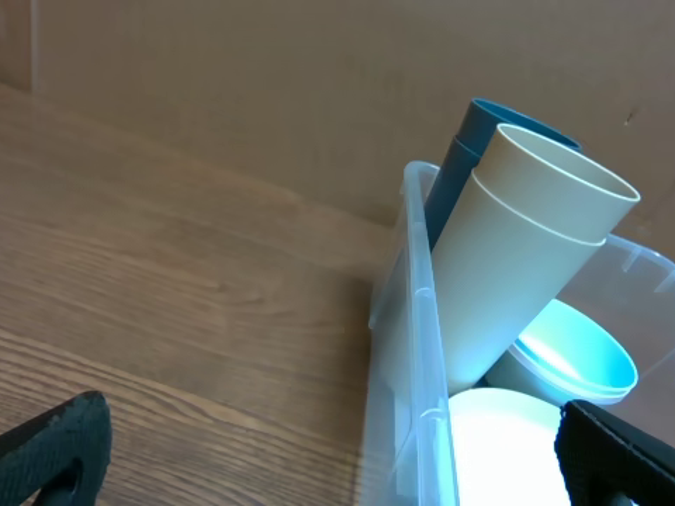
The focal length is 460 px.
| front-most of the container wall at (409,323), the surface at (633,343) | The container wall at (409,323) |
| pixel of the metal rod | No metal rod visible |
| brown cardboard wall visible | Yes |
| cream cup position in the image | (521,253) |
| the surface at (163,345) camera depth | 12.5 inches |
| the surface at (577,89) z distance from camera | 20.7 inches |
